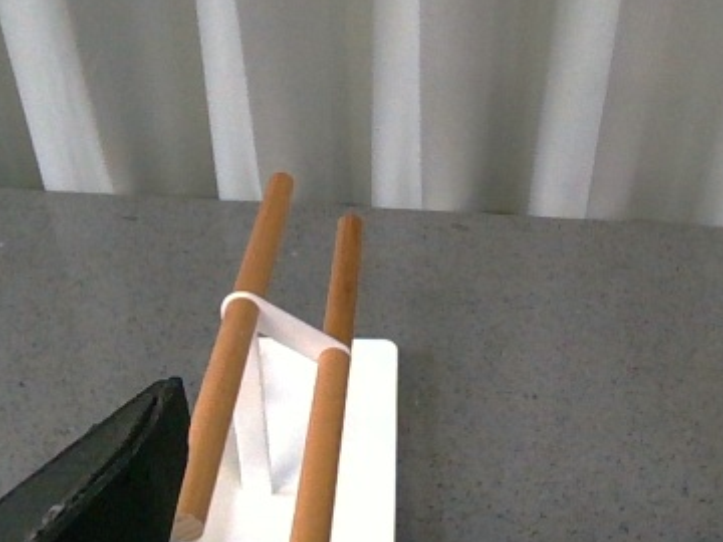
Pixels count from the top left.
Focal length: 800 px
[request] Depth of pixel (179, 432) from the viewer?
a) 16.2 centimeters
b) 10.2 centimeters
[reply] b) 10.2 centimeters
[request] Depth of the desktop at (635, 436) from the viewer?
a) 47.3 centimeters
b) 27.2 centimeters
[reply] a) 47.3 centimeters
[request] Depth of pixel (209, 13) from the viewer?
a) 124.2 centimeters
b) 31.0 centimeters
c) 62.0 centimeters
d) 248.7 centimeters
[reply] c) 62.0 centimeters
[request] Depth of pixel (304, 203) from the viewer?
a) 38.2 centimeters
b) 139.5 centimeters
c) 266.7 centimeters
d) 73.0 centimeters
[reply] d) 73.0 centimeters
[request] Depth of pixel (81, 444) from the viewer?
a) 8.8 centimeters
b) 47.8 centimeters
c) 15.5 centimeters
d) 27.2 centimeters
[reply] a) 8.8 centimeters
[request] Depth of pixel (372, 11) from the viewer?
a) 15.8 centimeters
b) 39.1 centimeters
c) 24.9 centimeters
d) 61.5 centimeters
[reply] d) 61.5 centimeters
